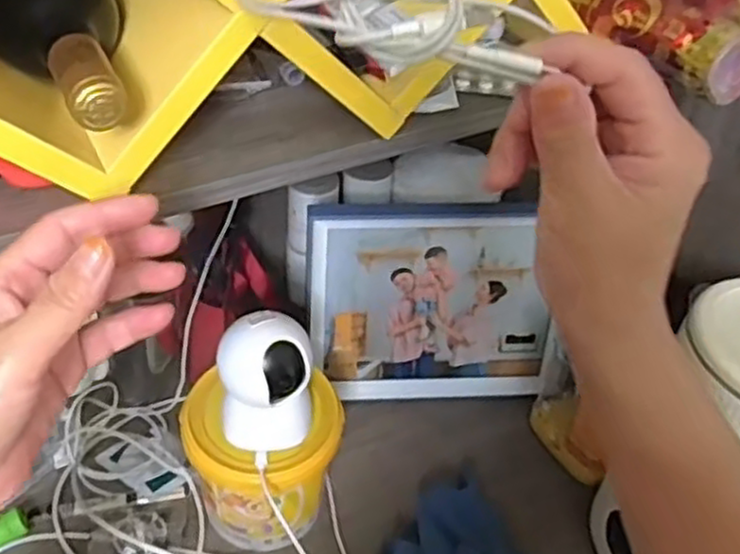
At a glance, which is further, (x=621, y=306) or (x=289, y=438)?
(x=289, y=438)

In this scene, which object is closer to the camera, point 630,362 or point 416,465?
point 630,362

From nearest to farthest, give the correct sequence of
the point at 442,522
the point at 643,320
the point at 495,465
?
the point at 643,320
the point at 442,522
the point at 495,465

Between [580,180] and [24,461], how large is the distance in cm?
24.3

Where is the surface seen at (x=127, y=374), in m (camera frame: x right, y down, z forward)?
(-0.254, 0.099, 0.756)

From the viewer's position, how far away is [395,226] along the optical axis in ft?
2.339

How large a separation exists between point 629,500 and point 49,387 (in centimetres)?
26.4

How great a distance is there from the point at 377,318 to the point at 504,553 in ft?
0.804

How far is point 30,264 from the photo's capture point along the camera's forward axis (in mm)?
295

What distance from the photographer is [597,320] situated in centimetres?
29.7

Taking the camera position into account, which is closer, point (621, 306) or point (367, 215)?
point (621, 306)

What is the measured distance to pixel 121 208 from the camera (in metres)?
0.315

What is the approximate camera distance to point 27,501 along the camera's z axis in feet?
2.259

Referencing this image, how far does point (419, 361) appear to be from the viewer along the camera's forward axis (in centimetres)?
80.9

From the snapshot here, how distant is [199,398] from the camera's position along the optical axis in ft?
2.076

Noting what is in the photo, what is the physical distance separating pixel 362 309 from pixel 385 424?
0.130 metres

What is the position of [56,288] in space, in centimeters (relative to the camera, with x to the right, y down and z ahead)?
(-12.1, 0.4, 27.4)

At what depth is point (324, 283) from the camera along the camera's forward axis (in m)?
0.735

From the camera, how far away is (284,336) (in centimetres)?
56.2

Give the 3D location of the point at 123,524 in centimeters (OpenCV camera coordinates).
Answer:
(-22.3, 21.9, 66.6)

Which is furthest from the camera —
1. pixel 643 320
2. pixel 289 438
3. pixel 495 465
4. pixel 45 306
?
pixel 495 465

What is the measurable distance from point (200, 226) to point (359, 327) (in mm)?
195

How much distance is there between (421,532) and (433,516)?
23 mm
